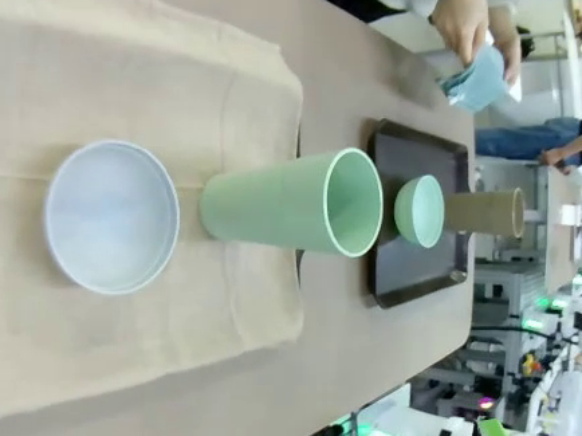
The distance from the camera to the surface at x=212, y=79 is 520 millimetres.
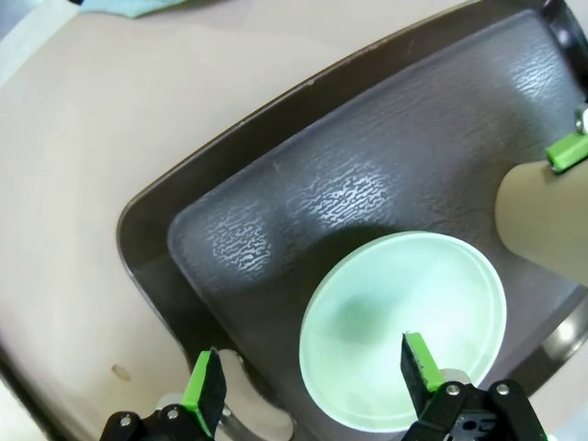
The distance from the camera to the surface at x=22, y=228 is 167 millimetres.
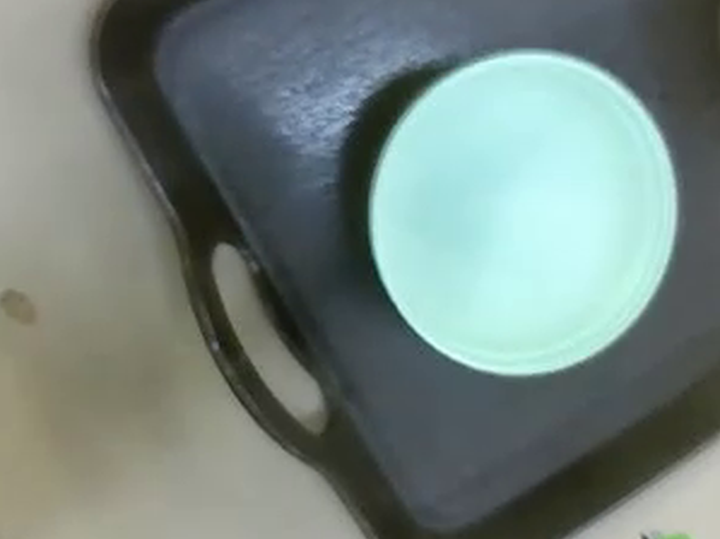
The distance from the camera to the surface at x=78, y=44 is 305 millimetres.
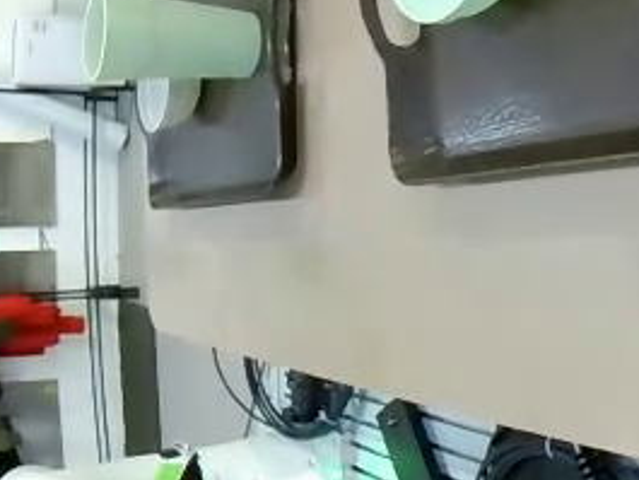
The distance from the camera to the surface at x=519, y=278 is 523 millimetres.
